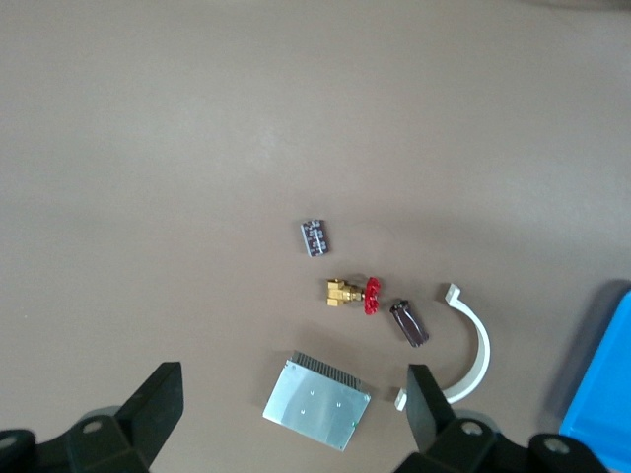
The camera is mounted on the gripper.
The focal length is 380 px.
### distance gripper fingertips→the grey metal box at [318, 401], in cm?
~41.6 centimeters

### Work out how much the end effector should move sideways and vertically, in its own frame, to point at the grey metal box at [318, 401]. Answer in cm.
1.0 centimeters right; 20.1 centimeters down

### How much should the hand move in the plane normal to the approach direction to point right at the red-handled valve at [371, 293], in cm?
8.0 centimeters right; 3.8 centimeters down

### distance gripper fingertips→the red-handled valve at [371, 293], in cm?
~35.6 centimeters

